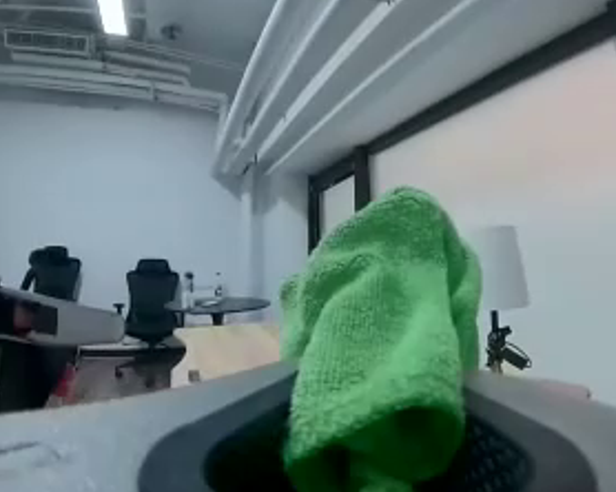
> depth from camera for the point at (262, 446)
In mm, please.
Close to 81mm.
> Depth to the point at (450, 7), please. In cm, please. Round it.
The depth is 96cm.
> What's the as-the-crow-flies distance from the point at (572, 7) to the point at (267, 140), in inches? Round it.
About 86in.
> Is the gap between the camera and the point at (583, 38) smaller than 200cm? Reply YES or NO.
YES
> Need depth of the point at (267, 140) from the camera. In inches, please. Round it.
Approximately 99in.
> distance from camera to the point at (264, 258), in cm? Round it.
Maybe 332cm.
